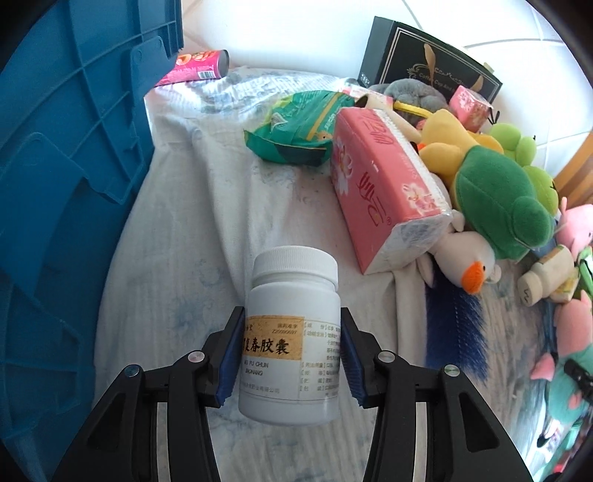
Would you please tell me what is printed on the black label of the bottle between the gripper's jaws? The label isn't black; it's white and yellowish-tan, with Chinese characters.
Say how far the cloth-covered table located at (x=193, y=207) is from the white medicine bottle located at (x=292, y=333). 16.7 cm
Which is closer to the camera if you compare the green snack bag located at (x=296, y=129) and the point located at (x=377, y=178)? the point located at (x=377, y=178)
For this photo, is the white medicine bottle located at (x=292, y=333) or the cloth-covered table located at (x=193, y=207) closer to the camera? the white medicine bottle
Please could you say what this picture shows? It shows a gripper around a white bottle on a cloth-covered surface, with packages and plush toys behind it and a blue plastic container to the left.
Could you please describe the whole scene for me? A two-jawed gripper is positioned around a white bottle on a surface covered with pale, patterned cloth. Behind it are a pink box, a green packet, a dark box and a pink can, with a cluster of colourful plush toys on the right. A blue plastic container stands along the left side, and white tiles are visible at the back.
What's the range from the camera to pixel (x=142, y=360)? 13.6 cm
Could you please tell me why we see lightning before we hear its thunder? Light travels much faster than sound, so the flash reaches us first.
